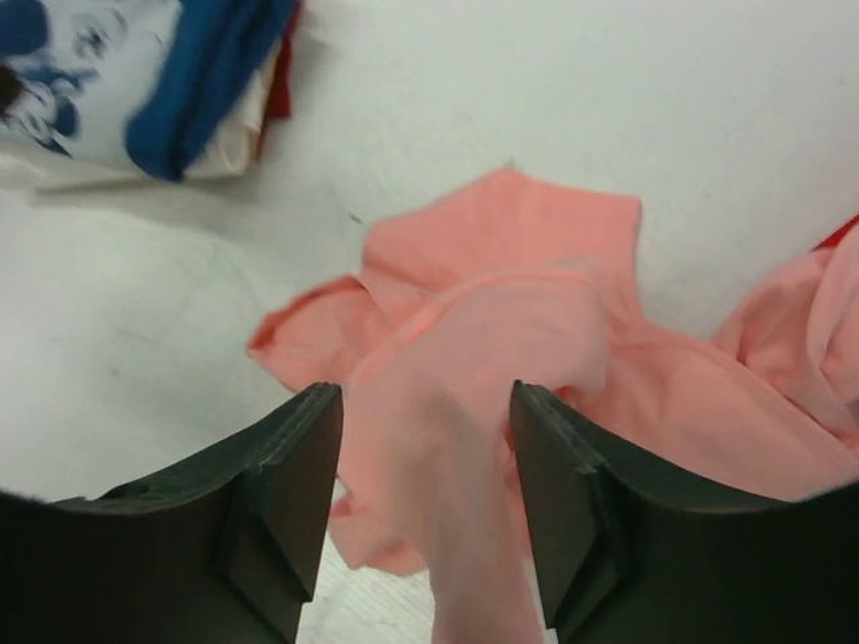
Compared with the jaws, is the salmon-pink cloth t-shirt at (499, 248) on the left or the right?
right
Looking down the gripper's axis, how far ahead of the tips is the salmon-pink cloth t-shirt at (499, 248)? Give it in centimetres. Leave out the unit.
21
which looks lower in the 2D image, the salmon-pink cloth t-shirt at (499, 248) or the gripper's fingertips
the gripper's fingertips
